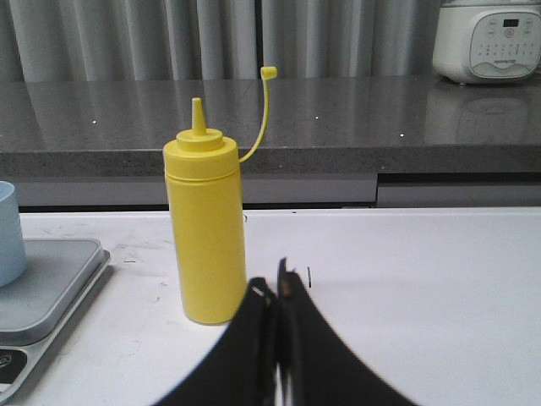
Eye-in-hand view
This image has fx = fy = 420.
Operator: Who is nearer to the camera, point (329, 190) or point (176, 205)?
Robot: Point (176, 205).
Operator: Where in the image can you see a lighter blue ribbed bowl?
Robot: I don't see the lighter blue ribbed bowl anywhere in the frame.
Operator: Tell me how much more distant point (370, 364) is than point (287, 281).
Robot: 225 mm.
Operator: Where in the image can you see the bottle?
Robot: (204, 229)
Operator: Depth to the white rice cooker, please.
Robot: 854 mm.
